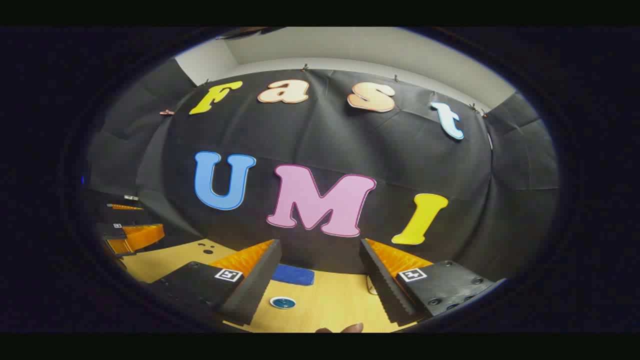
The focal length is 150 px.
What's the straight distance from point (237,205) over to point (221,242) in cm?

32.5

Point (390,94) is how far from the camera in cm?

45.3

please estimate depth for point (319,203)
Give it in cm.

54.1

